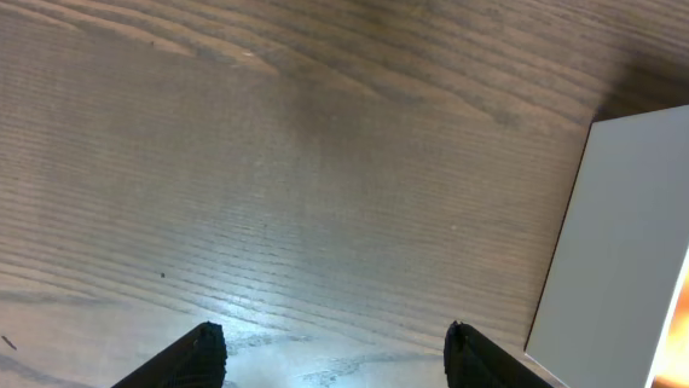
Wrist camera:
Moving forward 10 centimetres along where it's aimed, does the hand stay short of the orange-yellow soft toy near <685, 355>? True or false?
true
